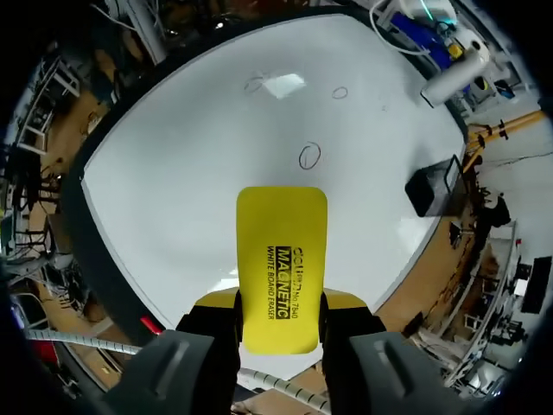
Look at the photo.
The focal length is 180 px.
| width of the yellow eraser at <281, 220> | 0.046 metres |
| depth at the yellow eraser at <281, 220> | 0.098 metres |
